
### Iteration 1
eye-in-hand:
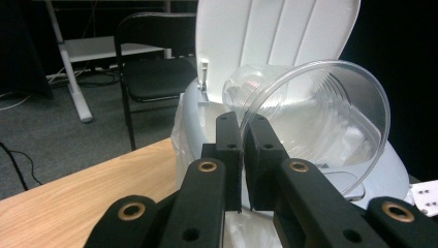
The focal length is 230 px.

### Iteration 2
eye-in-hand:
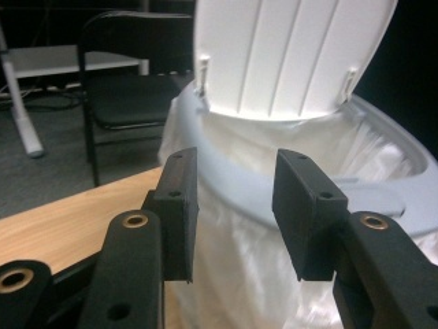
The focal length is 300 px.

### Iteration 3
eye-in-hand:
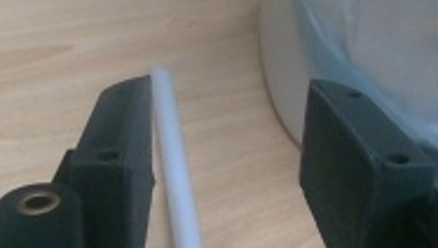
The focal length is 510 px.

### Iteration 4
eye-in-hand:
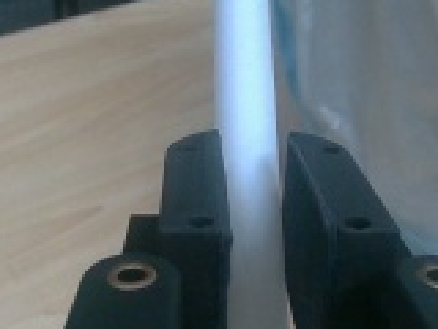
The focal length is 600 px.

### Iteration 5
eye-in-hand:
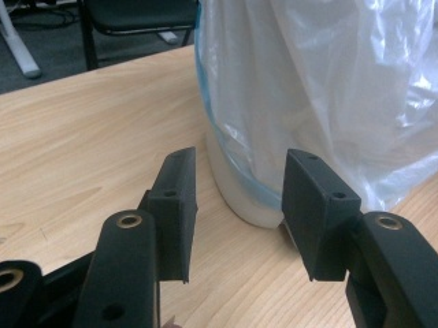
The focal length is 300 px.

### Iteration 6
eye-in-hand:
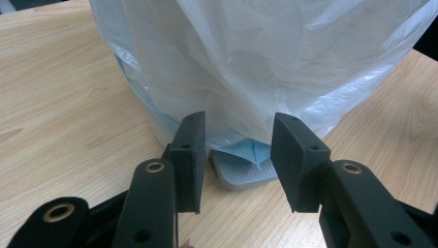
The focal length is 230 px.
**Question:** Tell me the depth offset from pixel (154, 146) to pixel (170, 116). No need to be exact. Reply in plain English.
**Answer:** I'd say -8 centimetres.

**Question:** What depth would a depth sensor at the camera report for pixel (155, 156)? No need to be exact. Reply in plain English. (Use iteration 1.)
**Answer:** Close to 48 centimetres.

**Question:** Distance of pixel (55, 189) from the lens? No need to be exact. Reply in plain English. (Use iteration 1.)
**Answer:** About 39 centimetres.

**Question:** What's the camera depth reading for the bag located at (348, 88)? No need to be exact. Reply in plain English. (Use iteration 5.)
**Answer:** Roughly 13 centimetres.

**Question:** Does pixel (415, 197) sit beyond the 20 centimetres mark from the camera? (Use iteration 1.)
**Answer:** yes

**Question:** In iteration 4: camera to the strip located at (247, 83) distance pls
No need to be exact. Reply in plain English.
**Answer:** Looks like 11 centimetres.

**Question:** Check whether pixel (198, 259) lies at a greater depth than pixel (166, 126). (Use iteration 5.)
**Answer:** no

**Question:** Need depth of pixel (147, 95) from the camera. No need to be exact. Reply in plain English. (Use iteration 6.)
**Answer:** Depth: 14 centimetres.

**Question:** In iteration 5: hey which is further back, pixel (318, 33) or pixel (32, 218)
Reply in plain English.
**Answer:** Pixel (32, 218).

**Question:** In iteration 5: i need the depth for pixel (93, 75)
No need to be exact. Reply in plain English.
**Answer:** 41 centimetres from the camera.

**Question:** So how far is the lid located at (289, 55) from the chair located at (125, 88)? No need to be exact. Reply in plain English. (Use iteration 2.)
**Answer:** That's roughly 101 centimetres.

